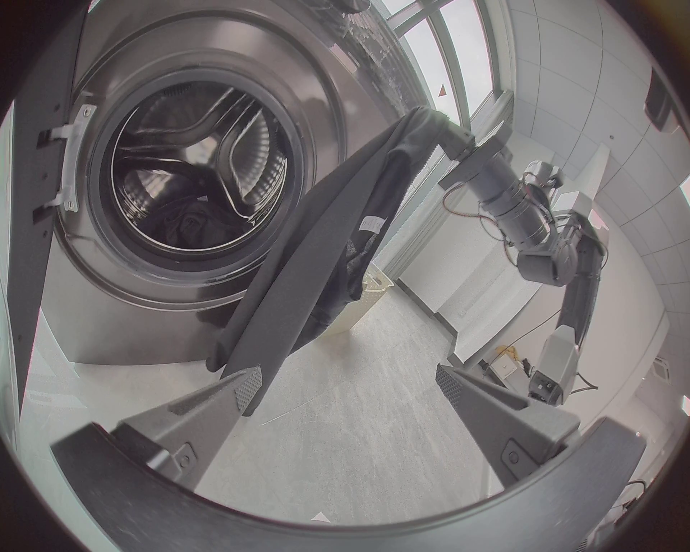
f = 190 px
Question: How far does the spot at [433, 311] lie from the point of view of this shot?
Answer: 2.238 m

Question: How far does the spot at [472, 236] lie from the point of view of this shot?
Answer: 1.933 m

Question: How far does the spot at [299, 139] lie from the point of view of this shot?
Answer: 0.225 m

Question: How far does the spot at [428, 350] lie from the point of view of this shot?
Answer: 1.359 m

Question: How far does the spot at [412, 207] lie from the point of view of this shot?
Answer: 1.728 m

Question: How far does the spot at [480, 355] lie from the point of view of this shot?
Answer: 1.414 m

